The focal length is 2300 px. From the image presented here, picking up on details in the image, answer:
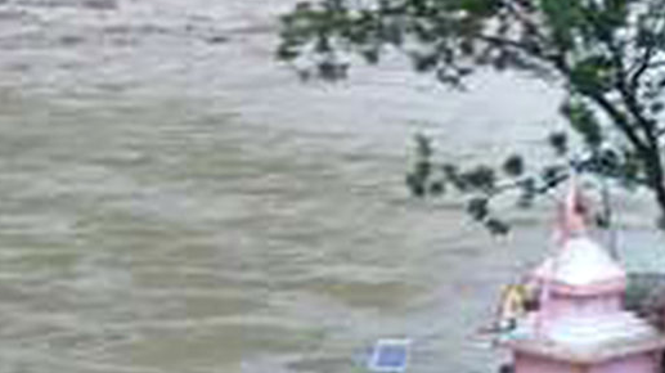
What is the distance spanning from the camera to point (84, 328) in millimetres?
35017

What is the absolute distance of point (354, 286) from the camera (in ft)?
122

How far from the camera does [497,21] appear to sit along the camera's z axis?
27367mm

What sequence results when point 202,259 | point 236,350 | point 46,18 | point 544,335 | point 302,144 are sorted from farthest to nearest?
point 46,18 → point 302,144 → point 202,259 → point 236,350 → point 544,335

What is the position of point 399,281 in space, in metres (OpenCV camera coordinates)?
(1.09, 1.54, 37.51)

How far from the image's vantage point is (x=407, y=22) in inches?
1088

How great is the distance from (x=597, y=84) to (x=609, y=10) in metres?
0.90

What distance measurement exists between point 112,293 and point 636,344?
15402 millimetres

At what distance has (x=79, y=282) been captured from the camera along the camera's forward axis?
3828cm

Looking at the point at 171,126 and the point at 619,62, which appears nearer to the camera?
the point at 619,62

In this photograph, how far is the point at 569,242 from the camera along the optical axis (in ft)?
77.1

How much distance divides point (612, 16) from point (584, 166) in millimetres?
2336

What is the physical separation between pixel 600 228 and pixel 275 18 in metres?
40.5

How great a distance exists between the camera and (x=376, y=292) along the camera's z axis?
121 feet

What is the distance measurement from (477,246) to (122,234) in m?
6.71

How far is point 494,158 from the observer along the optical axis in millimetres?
48623

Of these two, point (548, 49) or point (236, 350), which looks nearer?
point (548, 49)

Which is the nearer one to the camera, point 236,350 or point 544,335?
point 544,335

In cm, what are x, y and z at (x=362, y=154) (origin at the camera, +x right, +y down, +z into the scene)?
(64, -68, 4979)

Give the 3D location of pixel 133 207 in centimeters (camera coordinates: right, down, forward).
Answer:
(-382, 41, 4454)

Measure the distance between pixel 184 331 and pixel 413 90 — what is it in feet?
83.8

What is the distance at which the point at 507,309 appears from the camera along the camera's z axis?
26935 millimetres

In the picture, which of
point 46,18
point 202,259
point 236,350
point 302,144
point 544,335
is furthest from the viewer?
point 46,18
